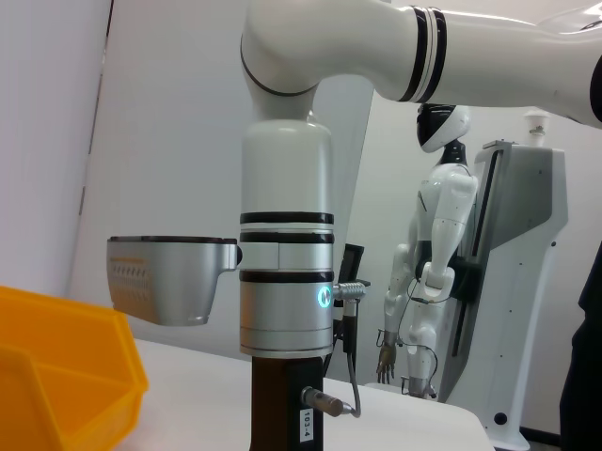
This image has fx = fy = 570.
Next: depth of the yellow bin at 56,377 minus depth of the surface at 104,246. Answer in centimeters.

-35.5cm.

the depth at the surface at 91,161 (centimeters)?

85.9cm.

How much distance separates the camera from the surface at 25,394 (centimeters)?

37.8cm.

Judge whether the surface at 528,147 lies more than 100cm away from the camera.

Yes.

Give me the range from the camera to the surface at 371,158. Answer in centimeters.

277.6cm.

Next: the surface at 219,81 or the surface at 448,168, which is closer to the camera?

The surface at 219,81.

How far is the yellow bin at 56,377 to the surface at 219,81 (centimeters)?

48.3cm.

